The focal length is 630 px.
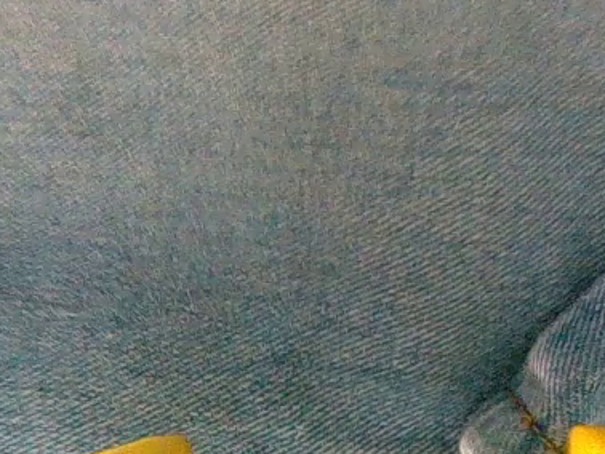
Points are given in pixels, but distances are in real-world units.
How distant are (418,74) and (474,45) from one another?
0.011 m

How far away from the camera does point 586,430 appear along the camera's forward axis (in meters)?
0.084

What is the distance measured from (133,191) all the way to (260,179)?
24 mm

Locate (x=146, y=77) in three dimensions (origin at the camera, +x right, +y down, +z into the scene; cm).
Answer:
(-2.8, -2.7, 11.7)

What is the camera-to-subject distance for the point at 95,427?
0.442 feet

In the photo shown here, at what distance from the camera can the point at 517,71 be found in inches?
4.18

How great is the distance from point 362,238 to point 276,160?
0.071 feet

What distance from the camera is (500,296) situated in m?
0.115

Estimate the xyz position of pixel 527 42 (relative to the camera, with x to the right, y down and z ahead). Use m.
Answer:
(0.039, -0.032, 0.105)

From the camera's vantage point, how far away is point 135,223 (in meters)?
0.124

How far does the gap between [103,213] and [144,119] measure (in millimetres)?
20

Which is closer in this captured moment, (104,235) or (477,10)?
(477,10)

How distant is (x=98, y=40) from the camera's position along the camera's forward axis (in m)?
0.117

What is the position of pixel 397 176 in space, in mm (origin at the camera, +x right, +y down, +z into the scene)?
(18, -9, 114)

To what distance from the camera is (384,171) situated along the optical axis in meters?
0.114

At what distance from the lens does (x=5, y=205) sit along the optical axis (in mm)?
127

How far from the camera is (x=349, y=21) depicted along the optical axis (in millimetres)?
109

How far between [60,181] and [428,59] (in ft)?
0.239

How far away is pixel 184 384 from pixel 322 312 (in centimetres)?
3.2

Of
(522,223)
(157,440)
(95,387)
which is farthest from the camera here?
(95,387)

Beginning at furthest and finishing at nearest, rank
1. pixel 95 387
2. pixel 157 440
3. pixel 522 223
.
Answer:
pixel 95 387, pixel 522 223, pixel 157 440

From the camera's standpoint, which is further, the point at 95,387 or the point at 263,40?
the point at 95,387

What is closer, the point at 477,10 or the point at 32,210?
the point at 477,10
